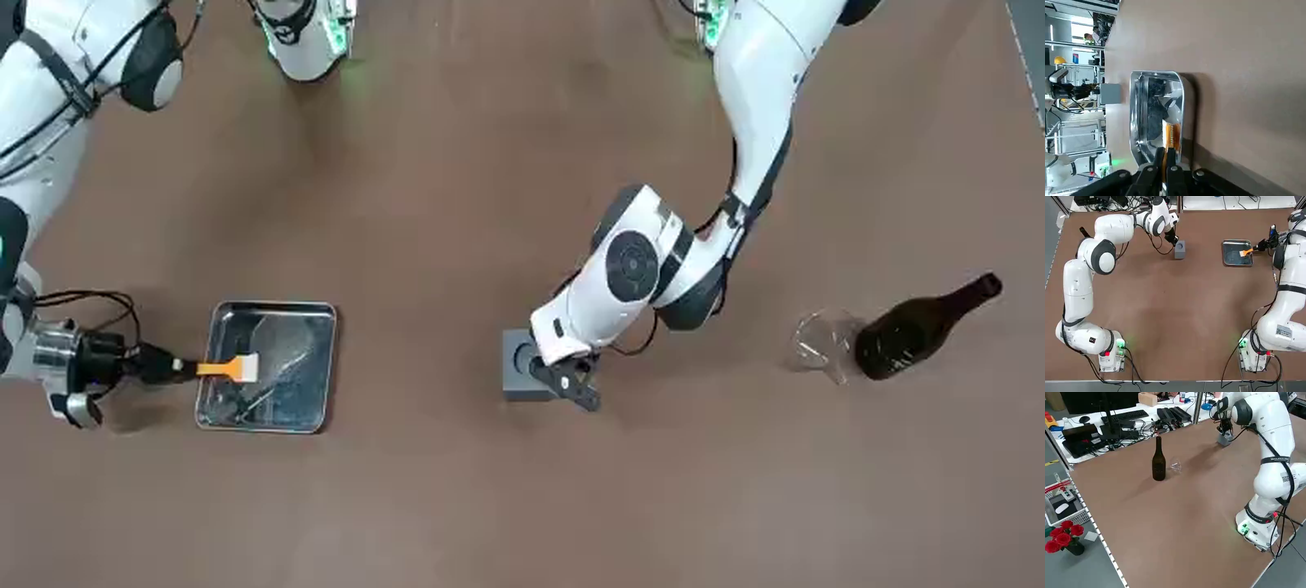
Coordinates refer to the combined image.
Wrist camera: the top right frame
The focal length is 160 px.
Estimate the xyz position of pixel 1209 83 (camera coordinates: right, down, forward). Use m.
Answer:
(0.033, -0.015, 0.158)

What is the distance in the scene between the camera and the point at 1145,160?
1.127 feet

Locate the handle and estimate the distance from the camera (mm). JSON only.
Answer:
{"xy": [1164, 164], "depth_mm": 124}

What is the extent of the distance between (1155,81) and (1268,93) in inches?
8.48

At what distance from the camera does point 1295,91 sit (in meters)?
0.089

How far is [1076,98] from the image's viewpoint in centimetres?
69.7

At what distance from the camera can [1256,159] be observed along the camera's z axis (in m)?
0.112

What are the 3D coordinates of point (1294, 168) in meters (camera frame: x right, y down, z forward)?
(0.068, 0.040, 0.090)

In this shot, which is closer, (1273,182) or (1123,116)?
(1273,182)

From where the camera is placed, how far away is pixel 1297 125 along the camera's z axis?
0.089 meters

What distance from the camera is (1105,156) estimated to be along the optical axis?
1.245 m

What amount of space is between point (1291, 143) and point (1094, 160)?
4.523 ft

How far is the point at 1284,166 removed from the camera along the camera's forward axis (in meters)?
0.095

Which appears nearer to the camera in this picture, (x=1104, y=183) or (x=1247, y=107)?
(x=1104, y=183)

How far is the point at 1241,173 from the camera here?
0.124 meters

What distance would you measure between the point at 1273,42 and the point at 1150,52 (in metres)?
0.256

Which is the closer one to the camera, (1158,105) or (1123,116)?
(1158,105)

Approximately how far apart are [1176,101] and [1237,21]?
0.122 metres
